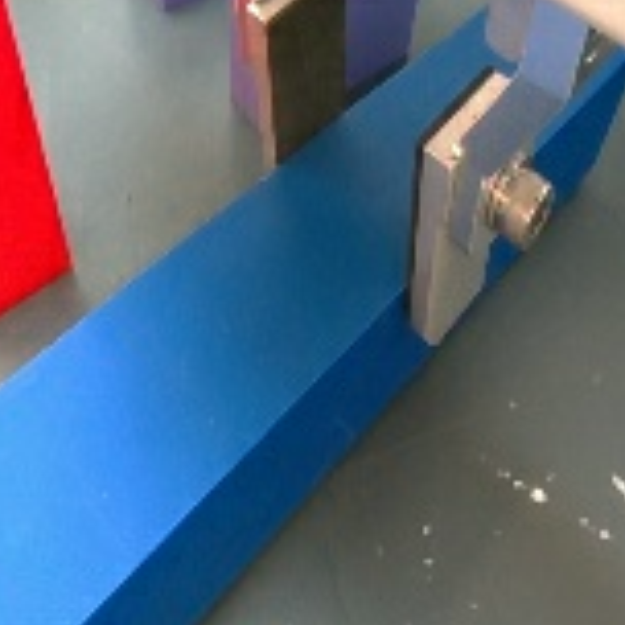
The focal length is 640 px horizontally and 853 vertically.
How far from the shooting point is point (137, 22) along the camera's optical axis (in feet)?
0.779

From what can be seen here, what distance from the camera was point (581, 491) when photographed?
160 mm

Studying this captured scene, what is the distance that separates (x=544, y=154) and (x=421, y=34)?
10.1cm

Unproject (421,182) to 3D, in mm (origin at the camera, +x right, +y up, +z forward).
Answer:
(19, 17, 112)

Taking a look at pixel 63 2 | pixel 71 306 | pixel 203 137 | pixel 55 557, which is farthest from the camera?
pixel 63 2

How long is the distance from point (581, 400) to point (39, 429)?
13.7 cm

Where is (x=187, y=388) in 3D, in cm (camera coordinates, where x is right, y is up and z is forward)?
(-2.2, -1.0, 11.4)

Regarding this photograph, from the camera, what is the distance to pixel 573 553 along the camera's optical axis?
15.2cm

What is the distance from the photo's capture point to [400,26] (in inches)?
9.03

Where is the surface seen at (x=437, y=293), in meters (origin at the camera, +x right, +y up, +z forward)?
(0.024, 0.003, 0.124)

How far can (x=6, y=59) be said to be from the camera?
0.141m

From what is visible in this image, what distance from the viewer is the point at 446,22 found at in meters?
0.253

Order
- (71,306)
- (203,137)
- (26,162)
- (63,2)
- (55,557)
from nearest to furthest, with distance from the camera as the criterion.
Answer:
(55,557) < (26,162) < (71,306) < (203,137) < (63,2)

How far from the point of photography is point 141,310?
0.122 meters

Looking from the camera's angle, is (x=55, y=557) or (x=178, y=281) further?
(x=178, y=281)

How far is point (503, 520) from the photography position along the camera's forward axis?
6.10 inches

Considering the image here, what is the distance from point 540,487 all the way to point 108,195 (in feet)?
0.455

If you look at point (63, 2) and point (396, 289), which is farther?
point (63, 2)

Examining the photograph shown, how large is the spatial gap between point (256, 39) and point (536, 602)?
0.369 feet

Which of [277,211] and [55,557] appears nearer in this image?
[55,557]

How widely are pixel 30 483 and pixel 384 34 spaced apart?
0.169 metres

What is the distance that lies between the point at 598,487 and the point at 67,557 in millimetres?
128

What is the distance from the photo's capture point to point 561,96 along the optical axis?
0.102 m
